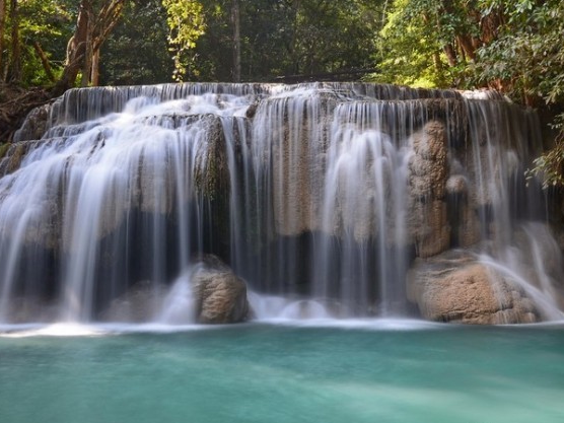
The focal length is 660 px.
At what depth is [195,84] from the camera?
48.6 ft

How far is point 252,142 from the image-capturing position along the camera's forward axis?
11.8 meters

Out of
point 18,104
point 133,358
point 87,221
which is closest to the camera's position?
point 133,358

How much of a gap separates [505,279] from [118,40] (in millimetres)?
21162

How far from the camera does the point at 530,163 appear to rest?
1266cm

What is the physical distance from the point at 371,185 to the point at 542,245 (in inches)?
129

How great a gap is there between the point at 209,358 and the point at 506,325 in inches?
185

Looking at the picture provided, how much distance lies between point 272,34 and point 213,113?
2154cm

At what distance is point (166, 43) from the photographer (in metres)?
28.2

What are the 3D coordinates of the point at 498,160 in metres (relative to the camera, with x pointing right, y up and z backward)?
(3.89, 0.91, -12.19)

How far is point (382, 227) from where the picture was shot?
11289 millimetres

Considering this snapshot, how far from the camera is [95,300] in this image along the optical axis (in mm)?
10578

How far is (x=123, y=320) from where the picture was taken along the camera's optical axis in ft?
33.4

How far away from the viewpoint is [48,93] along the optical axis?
16.3 m

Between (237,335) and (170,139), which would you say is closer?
(237,335)

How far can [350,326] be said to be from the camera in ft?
32.7

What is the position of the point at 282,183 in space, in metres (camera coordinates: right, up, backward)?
(0.00, 0.50, -11.62)

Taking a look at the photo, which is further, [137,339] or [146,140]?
[146,140]

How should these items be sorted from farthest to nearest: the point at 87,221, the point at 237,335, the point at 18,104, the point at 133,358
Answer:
1. the point at 18,104
2. the point at 87,221
3. the point at 237,335
4. the point at 133,358

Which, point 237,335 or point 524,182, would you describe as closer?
point 237,335

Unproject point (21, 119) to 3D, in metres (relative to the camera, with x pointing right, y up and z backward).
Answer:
(-6.03, 2.14, -14.97)

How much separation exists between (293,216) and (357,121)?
205 cm

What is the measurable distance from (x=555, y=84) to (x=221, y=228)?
577 centimetres
